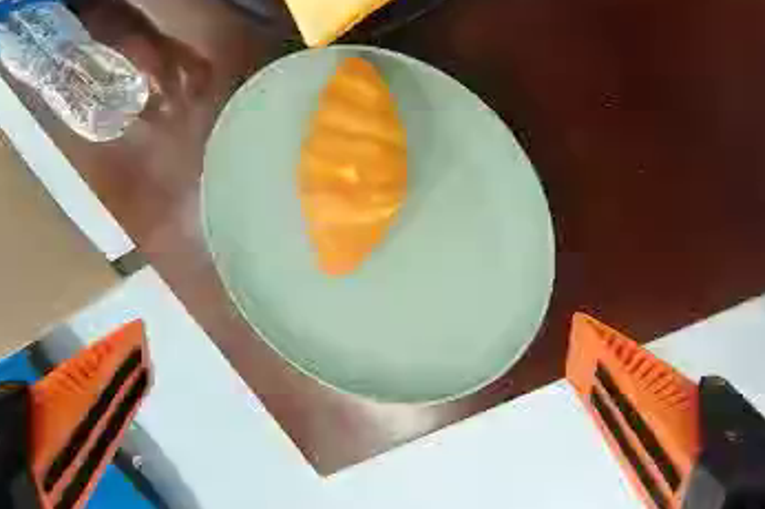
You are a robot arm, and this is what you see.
Q: which is longer irl, the green plate at (441,308) or the croissant at (352,175)
A: the green plate
Q: Within the camera frame, is the croissant at (352,175) situated up or down from the green plate at (441,308)?
A: up
